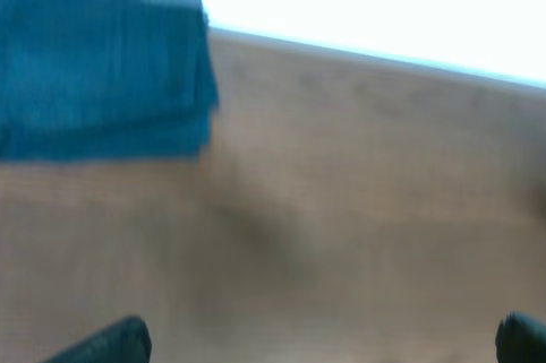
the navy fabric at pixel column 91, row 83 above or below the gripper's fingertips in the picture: above
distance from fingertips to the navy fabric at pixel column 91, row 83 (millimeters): 449
